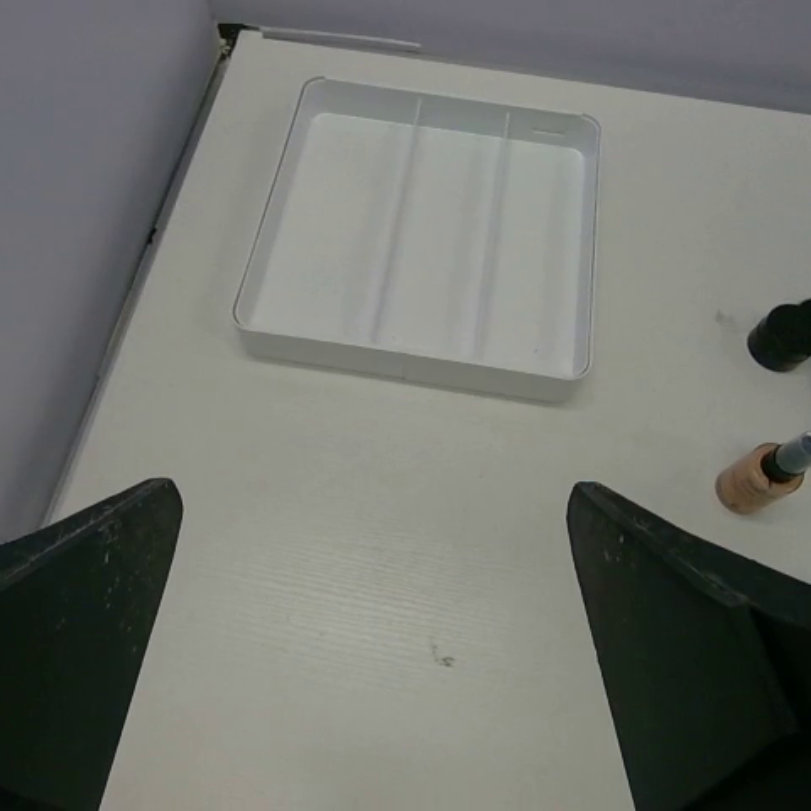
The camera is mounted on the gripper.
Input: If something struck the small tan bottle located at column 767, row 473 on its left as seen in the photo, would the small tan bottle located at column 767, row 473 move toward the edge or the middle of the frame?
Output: the edge
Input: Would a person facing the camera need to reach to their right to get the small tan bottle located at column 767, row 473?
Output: no
